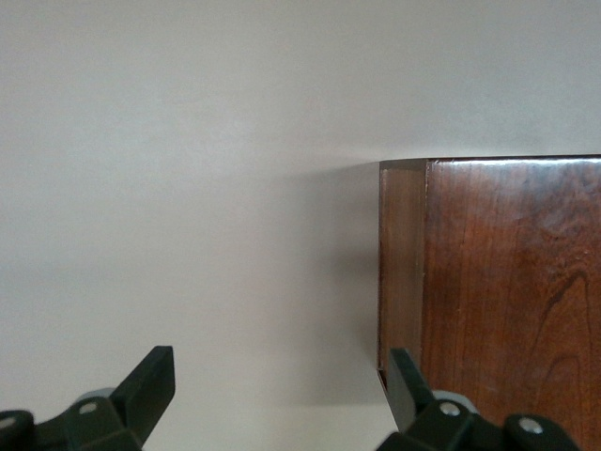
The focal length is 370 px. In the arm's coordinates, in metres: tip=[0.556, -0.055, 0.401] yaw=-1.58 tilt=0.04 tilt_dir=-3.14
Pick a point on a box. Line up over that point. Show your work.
Box: at (507, 301)
Going straight down, the gripper lands at: (296, 235)
Gap right in the picture: about 0.215 m
Gap up in the picture: about -0.040 m
Picture right, in the arm's axes = (cos(yaw), sin(yaw)) = (cos(-1.58), sin(-1.58)) = (-0.009, -1.000)
Picture up, in the arm's axes = (-sin(yaw), cos(yaw)) = (1.000, -0.009)
Move = gap right * picture right + gap up * picture up = 0.215 * (-0.009, -1.000) + (-0.040) * (1.000, -0.009) = (-0.042, -0.215) m
New position = tip + move = (0.556, -0.055) + (-0.042, -0.215) = (0.514, -0.270) m
Distance to move = sqrt((-0.042)^2 + (-0.215)^2) = 0.219 m
Lined up before moving (within 0.02 m)? 0.219 >= 0.02, so no
